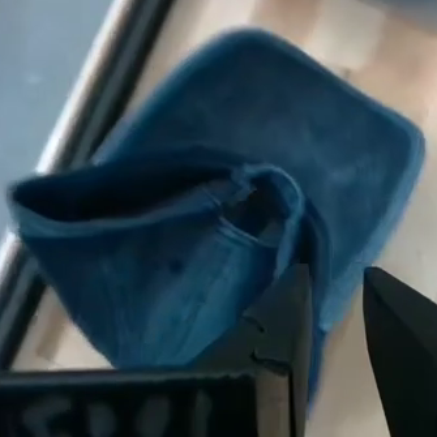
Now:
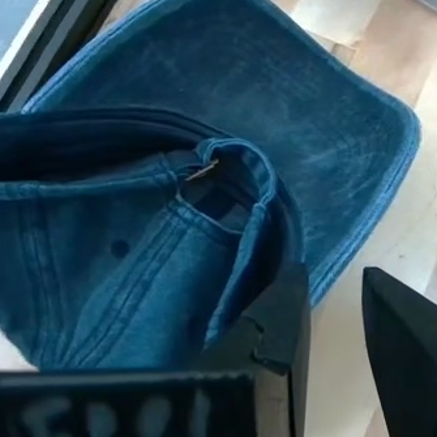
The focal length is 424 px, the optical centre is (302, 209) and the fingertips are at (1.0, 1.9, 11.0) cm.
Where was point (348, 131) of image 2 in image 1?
[364, 149]
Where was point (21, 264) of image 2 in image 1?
[98, 285]
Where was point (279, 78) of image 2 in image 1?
[301, 108]
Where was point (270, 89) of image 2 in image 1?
[294, 118]
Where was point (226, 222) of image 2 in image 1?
[264, 238]
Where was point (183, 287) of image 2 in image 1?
[233, 296]
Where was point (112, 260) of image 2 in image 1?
[172, 277]
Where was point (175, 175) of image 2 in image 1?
[219, 202]
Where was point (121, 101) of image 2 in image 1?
[171, 143]
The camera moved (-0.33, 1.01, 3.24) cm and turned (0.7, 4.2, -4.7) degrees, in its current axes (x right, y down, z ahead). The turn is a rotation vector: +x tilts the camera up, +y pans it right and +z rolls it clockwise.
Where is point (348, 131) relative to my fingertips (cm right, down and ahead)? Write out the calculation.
Match in image 1: (364, 149)
Lens distortion: small
Without the rotation = (364, 149) rotated by (-0.7, -4.2, 4.7) degrees = (337, 159)
Disparity in y = 159 − 131 = 28 px
Pixels from centre = 159 − 209 = -50 px
Depth = (focal length × move down − pixels from centre × move ahead) ÷ disparity = (424 × 1.01 − (-50) × 3.24) ÷ 28 = (428.24 − (-162)) ÷ 28 = 590.24 ÷ 28 = 21.1 cm
Right of the camera = (x − centre x) × depth ÷ focal length = (348 − 302) × 21.1 ÷ 424 = 2.3 cm
Down from the camera = (y − centre y) × depth ÷ focal length = (131 − 209) × 21.1 ÷ 424 = -3.9 cm
From the fingertips = (right, down, depth) − fingertips = (2.3, -3.9, 21.1) − (1.0, 1.9, 11.0) = (1.3, -5.8, 10.1) cm
Between the fingers? no
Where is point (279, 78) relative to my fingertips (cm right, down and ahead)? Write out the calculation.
Match in image 1: (301, 108)
Lens distortion: small
Without the rotation = (301, 108) rotated by (-0.7, -4.2, 4.7) degrees = (278, 112)
Disparity in y = 112 − 78 = 34 px
Pixels from centre = 112 − 209 = -97 px
Depth = (focal length × move down − pixels from centre × move ahead) ÷ disparity = (424 × 1.01 − (-97) × 3.24) ÷ 34 = (428.24 − (-314.28)) ÷ 34 = 742.52 ÷ 34 = 21.8 cm
Right of the camera = (x − centre x) × depth ÷ focal length = (279 − 302) × 21.8 ÷ 424 = -1.2 cm
Down from the camera = (y − centre y) × depth ÷ focal length = (78 − 209) × 21.8 ÷ 424 = -6.7 cm
From the fingertips = (right, down, depth) − fingertips = (-1.2, -6.7, 21.8) − (1.0, 1.9, 11.0) = (-2.2, -8.6, 10.8) cm
Between the fingers? no
